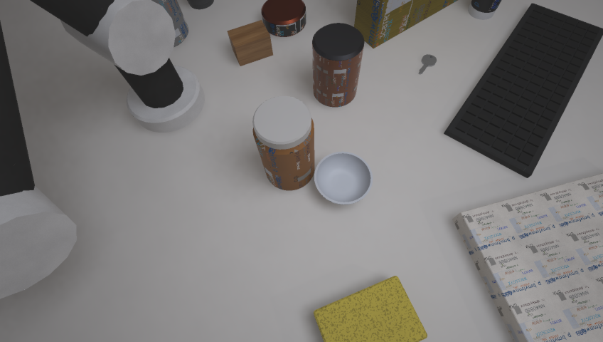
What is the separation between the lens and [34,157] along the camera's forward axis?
0.510m

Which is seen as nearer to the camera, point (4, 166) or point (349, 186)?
point (4, 166)

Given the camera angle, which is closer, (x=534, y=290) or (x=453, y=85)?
(x=534, y=290)

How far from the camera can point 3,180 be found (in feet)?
0.879

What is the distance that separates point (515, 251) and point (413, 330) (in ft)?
0.529

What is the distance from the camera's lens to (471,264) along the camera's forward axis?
1.334 feet

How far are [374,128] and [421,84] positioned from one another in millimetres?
125

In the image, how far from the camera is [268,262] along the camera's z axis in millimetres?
419

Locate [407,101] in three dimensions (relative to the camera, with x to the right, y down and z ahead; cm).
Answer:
(17.6, -11.6, 52.7)

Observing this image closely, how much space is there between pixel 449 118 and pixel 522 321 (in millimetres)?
297

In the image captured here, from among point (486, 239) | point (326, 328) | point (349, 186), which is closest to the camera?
point (326, 328)

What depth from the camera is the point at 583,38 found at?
552mm

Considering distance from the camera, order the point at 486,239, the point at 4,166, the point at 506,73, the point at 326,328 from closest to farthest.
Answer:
the point at 4,166
the point at 326,328
the point at 486,239
the point at 506,73

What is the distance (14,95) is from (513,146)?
0.596 m

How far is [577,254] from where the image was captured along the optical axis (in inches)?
14.88

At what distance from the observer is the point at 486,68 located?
552mm

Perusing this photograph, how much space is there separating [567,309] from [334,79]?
398 mm

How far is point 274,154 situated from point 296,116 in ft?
0.165

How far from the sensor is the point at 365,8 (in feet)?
1.784

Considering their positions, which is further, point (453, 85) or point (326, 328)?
point (453, 85)

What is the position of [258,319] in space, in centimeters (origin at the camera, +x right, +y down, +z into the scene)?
(-5.3, 18.3, 38.9)

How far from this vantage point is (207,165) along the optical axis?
1.606 feet

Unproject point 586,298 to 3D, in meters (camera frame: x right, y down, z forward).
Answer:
(0.322, 0.143, 0.357)
